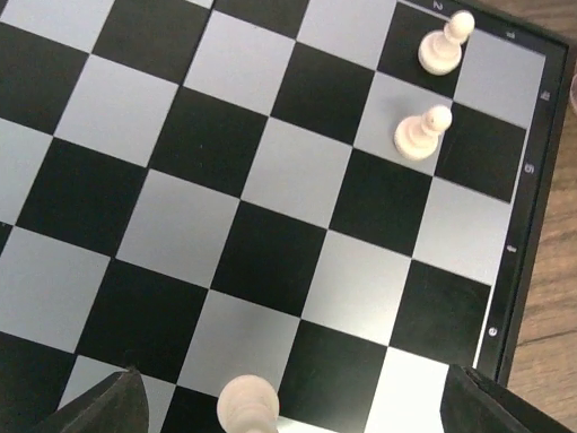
What is the true 3D distance from pixel column 468, row 378 to pixel column 38, row 289 (inches)? Just the number.
4.9
Find the depth of pixel column 38, row 289. Use inches. Just the number.
5.4
Quick one: depth of pixel column 443, row 52 (inches)? Just the number.
6.4
Find the distance between pixel column 220, row 261 and the camera. Use inches. Just the number.
5.7
How far does pixel column 128, row 323 sit from pixel column 220, row 261 (inches)? Just the number.
1.4
Is the distance from the camera to pixel column 146, row 356 smaller than the distance from the camera to pixel column 468, row 378? Write 1 for yes and 0 for no.
0
What is the distance between pixel column 40, row 72 and pixel column 146, row 356, measured point to point (inches)? Just the number.
4.0
